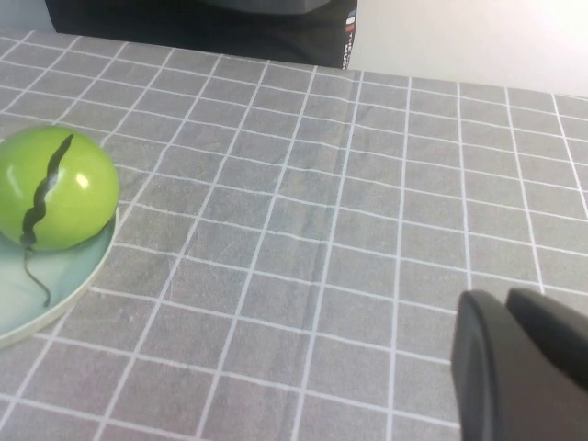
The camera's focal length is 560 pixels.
Assess if point (535,190) is at a larger distance from the camera than point (423,110). (Y/N)
Answer: N.
Estimate the true distance between point (310,218) and point (68,28). I need it in millimetres.
Answer: 471 mm.
Estimate depth: point (321,121). I need it in millimetres.
Answer: 583 mm.
